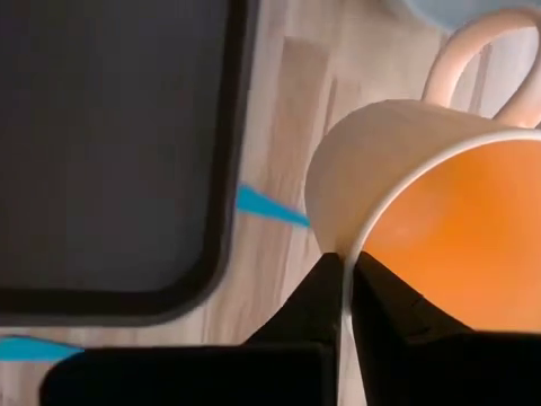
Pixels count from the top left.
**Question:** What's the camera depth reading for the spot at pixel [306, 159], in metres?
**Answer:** 0.302

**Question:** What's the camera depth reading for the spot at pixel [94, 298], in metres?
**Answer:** 0.287

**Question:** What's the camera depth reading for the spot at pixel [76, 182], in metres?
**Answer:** 0.274

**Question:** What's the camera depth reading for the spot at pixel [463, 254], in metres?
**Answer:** 0.152

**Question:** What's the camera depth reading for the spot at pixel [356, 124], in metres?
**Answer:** 0.144

